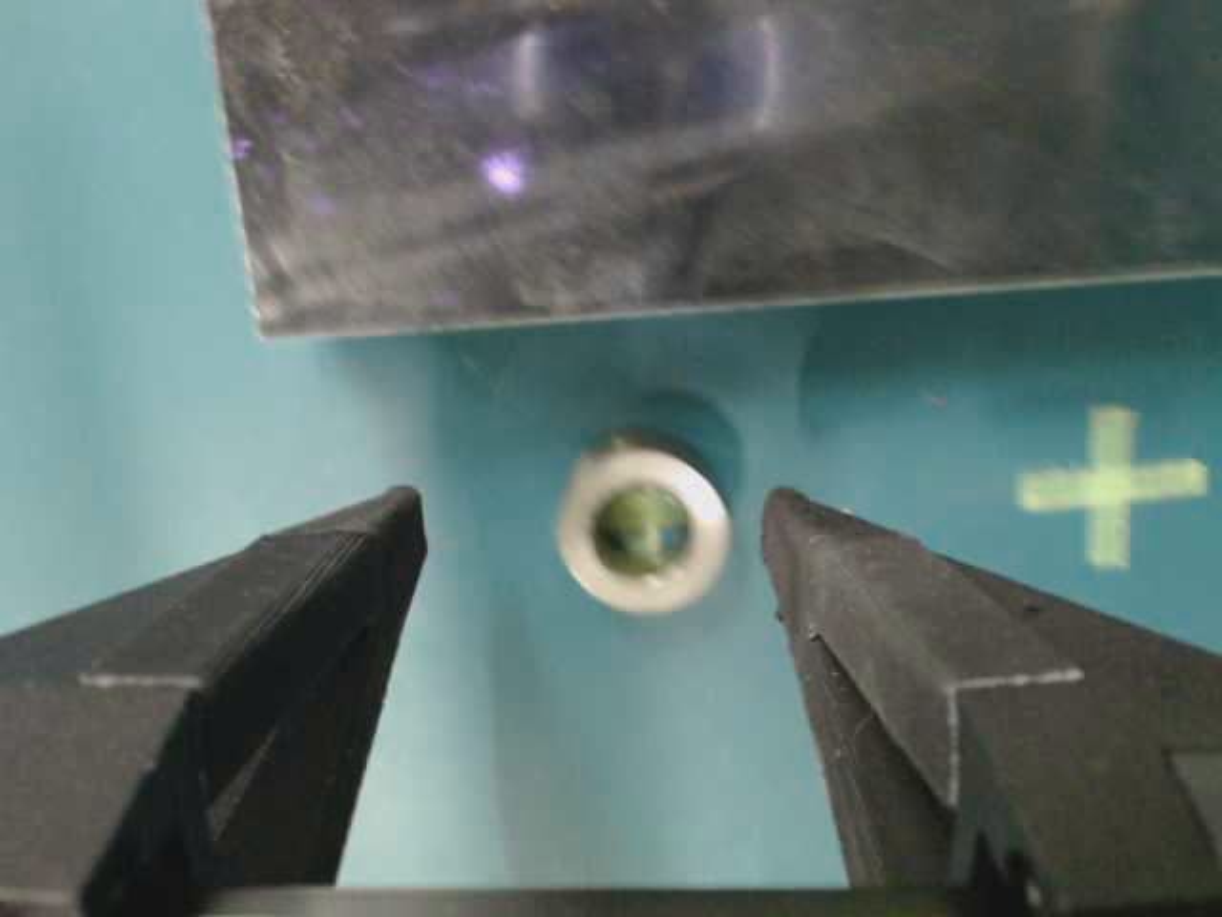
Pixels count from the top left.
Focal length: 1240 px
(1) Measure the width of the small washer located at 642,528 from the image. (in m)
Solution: roughly 0.026 m
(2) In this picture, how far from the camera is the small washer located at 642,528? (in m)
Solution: roughly 0.191 m
